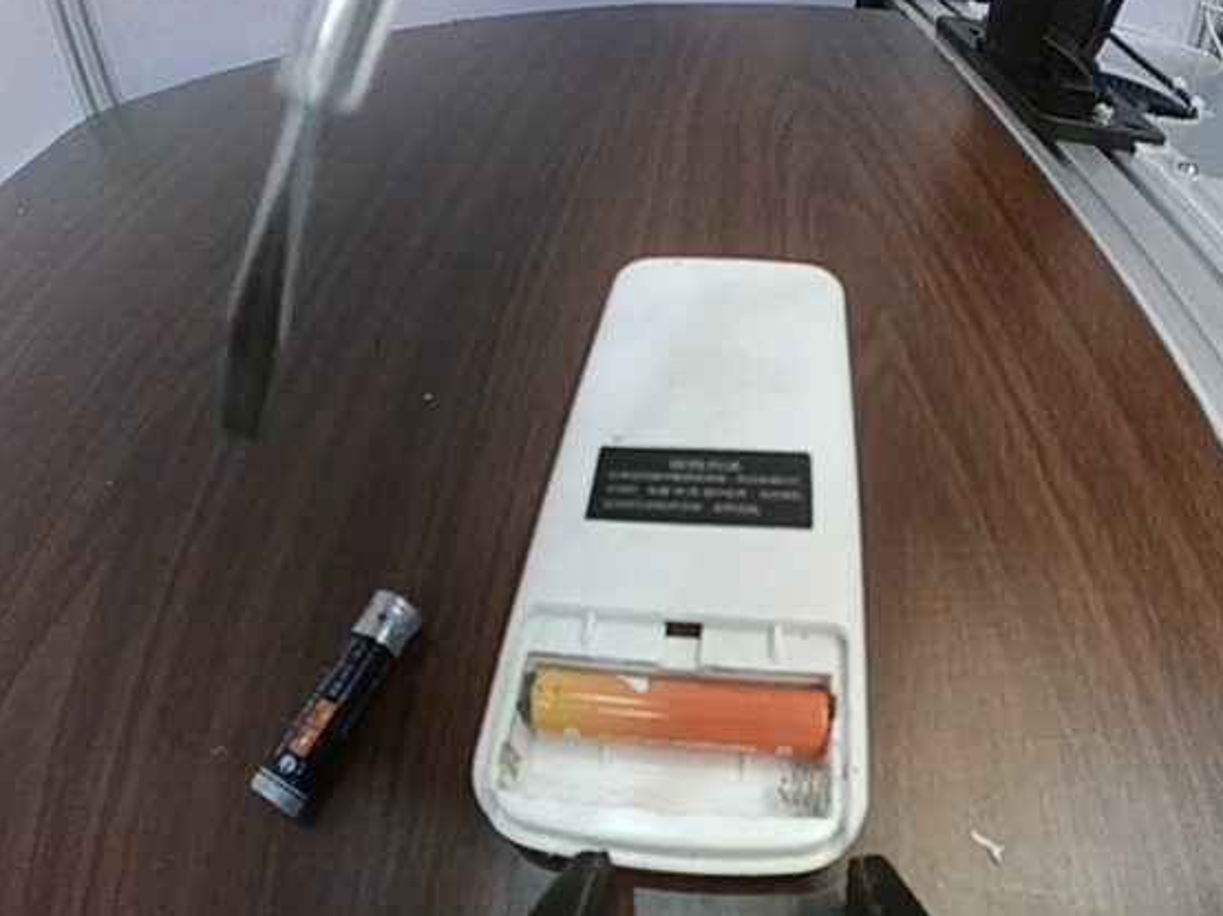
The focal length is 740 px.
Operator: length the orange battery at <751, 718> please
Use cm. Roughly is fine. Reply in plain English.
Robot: Estimated 4cm.
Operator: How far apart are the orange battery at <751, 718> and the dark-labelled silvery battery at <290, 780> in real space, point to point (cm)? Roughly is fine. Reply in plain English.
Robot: About 7cm.
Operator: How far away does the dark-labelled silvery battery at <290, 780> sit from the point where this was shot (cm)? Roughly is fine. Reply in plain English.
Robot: Looks like 10cm.
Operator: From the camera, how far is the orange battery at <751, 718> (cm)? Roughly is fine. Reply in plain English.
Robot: 10cm or so.
